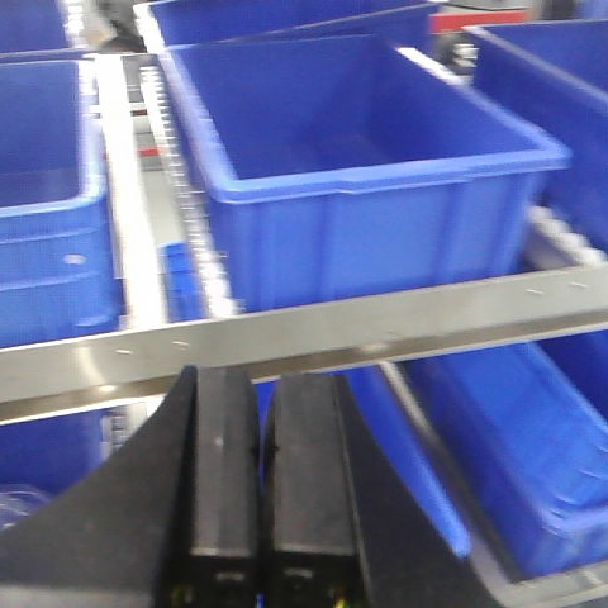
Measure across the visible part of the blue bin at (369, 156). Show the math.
Physical size ≈ 35.7 cm
Opposite edges: (202, 181), (540, 132)
Apparent size = sqrt((540 - 202)^2 + (181 - 132)^2) = 342 px
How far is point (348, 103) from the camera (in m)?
1.02
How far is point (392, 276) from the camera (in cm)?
65.9
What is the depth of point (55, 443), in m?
1.08
